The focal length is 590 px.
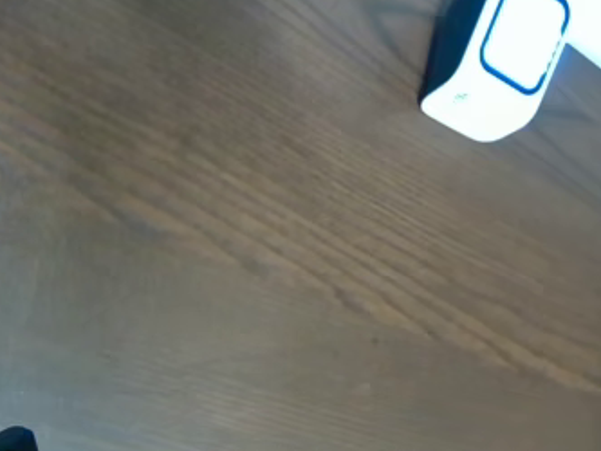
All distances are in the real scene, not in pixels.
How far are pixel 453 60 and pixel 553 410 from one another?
344 millimetres

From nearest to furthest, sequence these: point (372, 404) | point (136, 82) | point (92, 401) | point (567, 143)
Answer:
point (92, 401) < point (136, 82) < point (372, 404) < point (567, 143)

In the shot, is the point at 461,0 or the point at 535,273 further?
the point at 535,273

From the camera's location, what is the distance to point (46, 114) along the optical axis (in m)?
0.375

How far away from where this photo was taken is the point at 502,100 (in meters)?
0.484

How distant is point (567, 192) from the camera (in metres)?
0.600

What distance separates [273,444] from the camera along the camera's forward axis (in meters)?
0.417

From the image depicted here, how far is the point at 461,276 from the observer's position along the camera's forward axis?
51.7cm

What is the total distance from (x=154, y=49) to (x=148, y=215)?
0.116 metres

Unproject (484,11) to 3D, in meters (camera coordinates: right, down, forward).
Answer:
(0.145, -0.168, 0.465)

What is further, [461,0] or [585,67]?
[585,67]

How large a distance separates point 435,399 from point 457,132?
23.9 cm

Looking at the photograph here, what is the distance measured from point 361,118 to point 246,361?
0.218 m

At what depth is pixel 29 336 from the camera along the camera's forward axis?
35.4 centimetres

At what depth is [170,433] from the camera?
0.384m

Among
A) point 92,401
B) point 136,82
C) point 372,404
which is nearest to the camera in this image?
point 92,401

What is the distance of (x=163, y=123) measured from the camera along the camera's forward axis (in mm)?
409

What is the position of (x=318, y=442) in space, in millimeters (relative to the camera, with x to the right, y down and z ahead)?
(14, 164, 433)

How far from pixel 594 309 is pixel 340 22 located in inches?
15.36

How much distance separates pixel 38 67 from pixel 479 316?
40.0 centimetres

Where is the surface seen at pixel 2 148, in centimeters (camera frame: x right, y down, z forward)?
(-18.0, -4.6, 36.1)

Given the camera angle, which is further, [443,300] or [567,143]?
[567,143]

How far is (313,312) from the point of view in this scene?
0.445 meters
